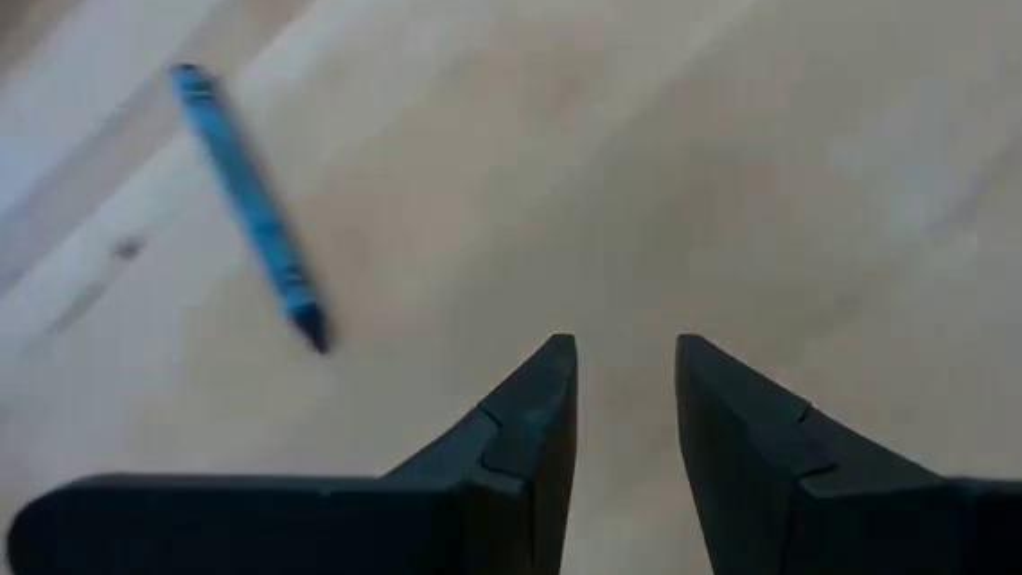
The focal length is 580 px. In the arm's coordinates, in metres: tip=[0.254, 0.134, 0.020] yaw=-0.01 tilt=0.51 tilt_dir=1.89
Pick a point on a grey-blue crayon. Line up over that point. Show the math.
Grey-blue crayon: at (257, 214)
Going straight down, the gripper lands at: (644, 359)
Offset right in the picture ≈ -0.105 m
Offset up in the picture ≈ 0.039 m
Picture right, in the arm's axes = (cos(yaw), sin(yaw)) = (cos(-0.01), sin(-0.01)) = (1.000, -0.010)
Picture up, in the arm's axes = (-sin(yaw), cos(yaw)) = (0.010, 1.000)
Move = offset right × picture right + offset up × picture up = -0.105 × (1.000, -0.010) + 0.039 × (0.010, 1.000) = (-0.105, 0.040) m
Target = tip + move = (0.254, 0.134) + (-0.105, 0.040) = (0.149, 0.174) m
Distance to move = √((-0.105)² + 0.040²) = 0.112 m
Lined up before moving (within 0.02 m)? 0.112 ≥ 0.02, so no
